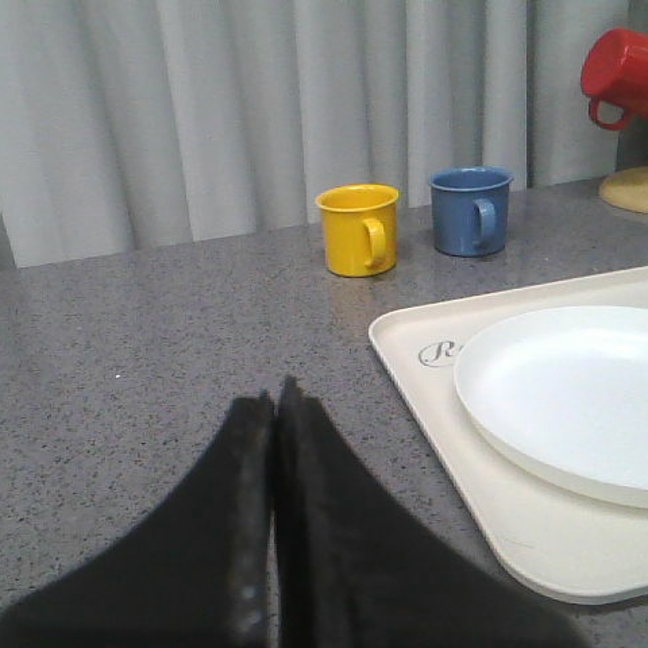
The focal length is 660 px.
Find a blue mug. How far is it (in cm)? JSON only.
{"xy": [471, 195], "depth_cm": 60.5}
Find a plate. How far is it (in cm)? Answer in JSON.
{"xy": [591, 394], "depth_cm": 40.8}
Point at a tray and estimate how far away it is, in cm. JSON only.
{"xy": [577, 547], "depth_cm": 30.6}
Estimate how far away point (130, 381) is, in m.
0.493
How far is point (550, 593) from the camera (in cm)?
27.8
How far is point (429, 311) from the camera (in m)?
0.521
